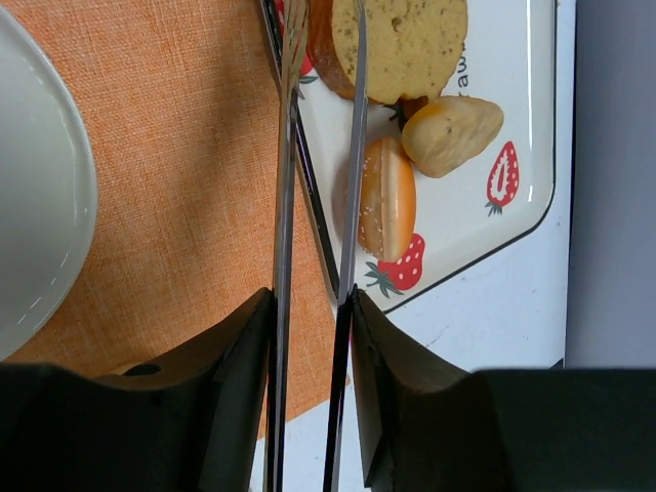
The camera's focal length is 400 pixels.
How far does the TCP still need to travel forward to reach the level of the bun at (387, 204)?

104 mm.

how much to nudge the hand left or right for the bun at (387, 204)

43 mm right.

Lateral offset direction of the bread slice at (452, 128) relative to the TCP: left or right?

Right.

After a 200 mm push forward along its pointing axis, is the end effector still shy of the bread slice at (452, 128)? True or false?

False.

